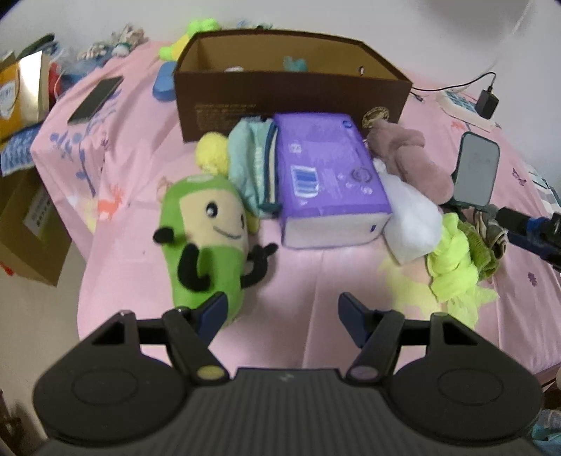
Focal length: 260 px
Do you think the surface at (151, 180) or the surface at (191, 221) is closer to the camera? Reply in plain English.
Closer: the surface at (191, 221)
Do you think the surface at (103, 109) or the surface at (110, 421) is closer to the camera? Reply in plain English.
Closer: the surface at (110, 421)
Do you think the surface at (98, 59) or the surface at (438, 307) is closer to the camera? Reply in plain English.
Closer: the surface at (438, 307)
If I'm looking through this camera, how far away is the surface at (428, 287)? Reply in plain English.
Maybe 9.7 inches.
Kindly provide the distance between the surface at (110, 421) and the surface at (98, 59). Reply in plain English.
About 36.2 inches.
